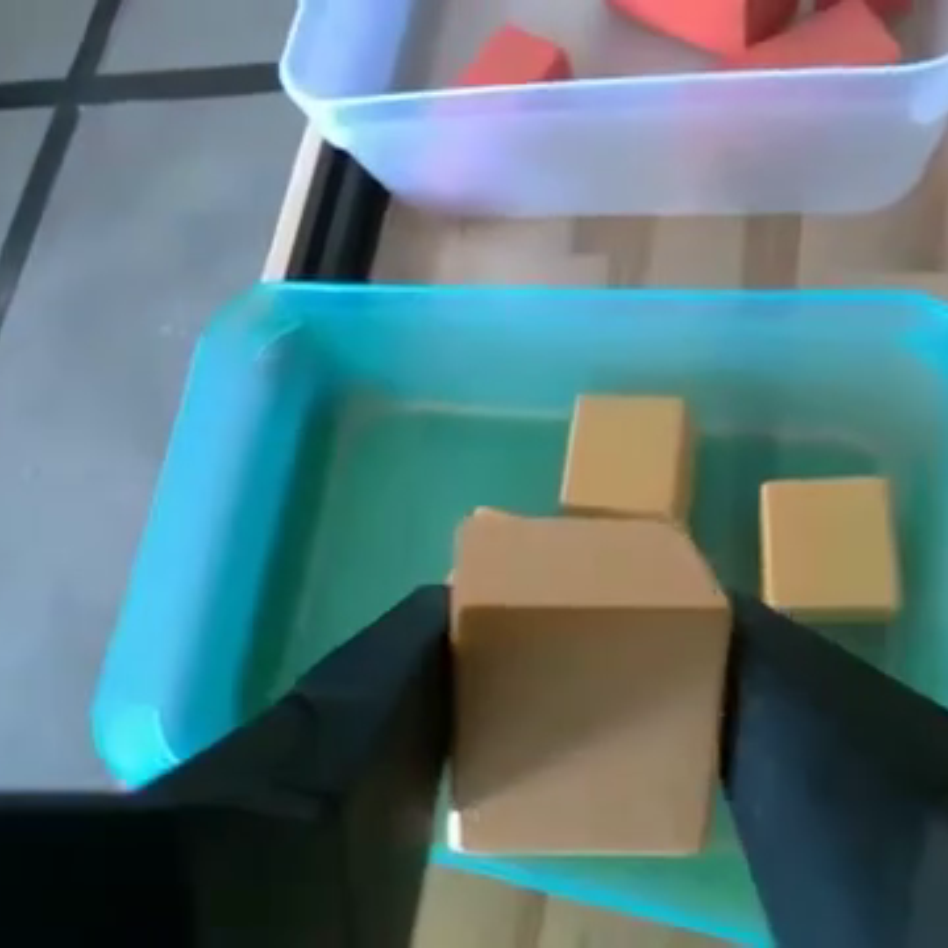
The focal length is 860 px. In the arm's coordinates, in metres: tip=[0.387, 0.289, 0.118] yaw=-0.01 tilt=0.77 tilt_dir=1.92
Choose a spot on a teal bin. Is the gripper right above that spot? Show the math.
Teal bin: pixel (233, 527)
Going straight down, the gripper lands at: (590, 630)
Gap right in the picture ≈ -0.120 m
Gap up in the picture ≈ 0.050 m
Picture right, in the arm's axes = (cos(yaw), sin(yaw)) = (cos(-0.01), sin(-0.01)) = (1.000, -0.010)
Picture up, in the arm's axes = (-sin(yaw), cos(yaw)) = (0.010, 1.000)
Move = gap right × picture right + gap up × picture up = -0.120 × (1.000, -0.010) + 0.050 × (0.010, 1.000) = (-0.119, 0.051) m
New position = tip + move = (0.387, 0.289) + (-0.119, 0.051) = (0.268, 0.340) m
Distance to move = √((-0.119)² + 0.051²) = 0.129 m
Lined up (within 0.02 m)? 0.129 ≥ 0.02, so no
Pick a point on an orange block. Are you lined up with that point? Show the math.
Orange block: pixel (588, 688)
Going straight down, the gripper lands at: (590, 630)
Gap right in the picture ≈ 0.004 m
Gap up in the picture ≈ -0.010 m
Picture right, in the arm's axes = (cos(yaw), sin(yaw)) = (cos(-0.01), sin(-0.01)) = (1.000, -0.010)
Picture up, in the arm's axes = (-sin(yaw), cos(yaw)) = (0.010, 1.000)
Move = gap right × picture right + gap up × picture up = 0.004 × (1.000, -0.010) + (-0.010) × (0.010, 1.000) = (0.004, -0.010) m
New position = tip + move = (0.387, 0.289) + (0.004, -0.010) = (0.391, 0.279) m
Distance to move = √(0.004² + (-0.010)²) = 0.011 m
Lined up (within 0.02 m)? 0.011 < 0.02, so yes
